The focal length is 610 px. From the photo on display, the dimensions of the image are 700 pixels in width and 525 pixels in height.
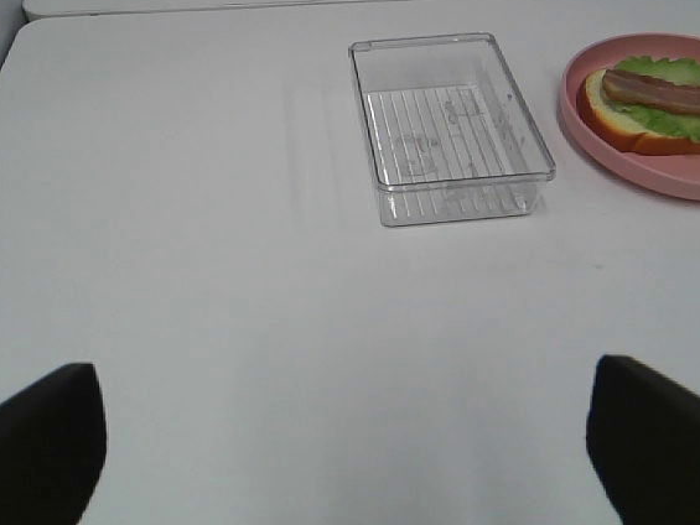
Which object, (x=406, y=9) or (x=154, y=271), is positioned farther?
(x=406, y=9)

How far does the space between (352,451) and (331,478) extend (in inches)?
0.78

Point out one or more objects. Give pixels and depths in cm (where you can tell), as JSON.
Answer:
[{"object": "open-faced sandwich", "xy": [670, 109], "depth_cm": 51.6}, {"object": "empty clear container", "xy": [447, 125]}, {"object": "pink plate", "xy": [596, 145], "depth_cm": 51.0}]

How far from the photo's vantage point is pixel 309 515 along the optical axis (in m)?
0.344

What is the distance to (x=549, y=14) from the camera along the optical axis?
670 mm

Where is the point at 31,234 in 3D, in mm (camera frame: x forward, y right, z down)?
(469, -244, -22)

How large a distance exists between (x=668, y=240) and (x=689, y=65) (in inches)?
7.83

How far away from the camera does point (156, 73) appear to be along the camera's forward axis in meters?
0.599

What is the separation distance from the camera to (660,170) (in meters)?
0.511

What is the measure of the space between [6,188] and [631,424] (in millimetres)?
520

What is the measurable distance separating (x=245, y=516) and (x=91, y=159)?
0.334 metres

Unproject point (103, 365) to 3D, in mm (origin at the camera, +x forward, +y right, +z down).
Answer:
(401, -160, 67)

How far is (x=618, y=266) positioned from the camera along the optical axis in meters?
0.455

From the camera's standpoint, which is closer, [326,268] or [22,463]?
[22,463]

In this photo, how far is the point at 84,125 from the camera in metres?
0.550

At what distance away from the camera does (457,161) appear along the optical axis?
0.524 m

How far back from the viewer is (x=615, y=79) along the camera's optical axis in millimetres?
539

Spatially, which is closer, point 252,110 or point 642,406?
point 642,406
